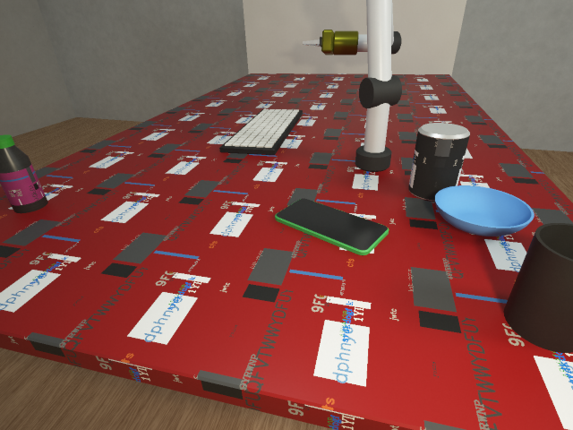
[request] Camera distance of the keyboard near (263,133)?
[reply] 846mm
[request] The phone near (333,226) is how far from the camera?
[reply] 482mm
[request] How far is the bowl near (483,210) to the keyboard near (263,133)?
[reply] 524mm
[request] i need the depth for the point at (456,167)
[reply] 520mm
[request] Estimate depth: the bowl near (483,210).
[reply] 511mm
